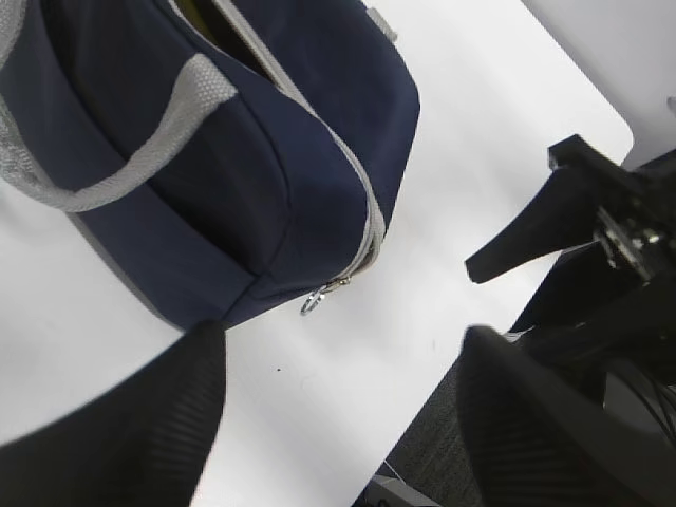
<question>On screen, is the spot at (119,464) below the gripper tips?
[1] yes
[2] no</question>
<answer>1</answer>
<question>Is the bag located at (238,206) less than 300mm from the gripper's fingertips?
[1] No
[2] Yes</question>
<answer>2</answer>
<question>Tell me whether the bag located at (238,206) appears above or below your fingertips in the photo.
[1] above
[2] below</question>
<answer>1</answer>
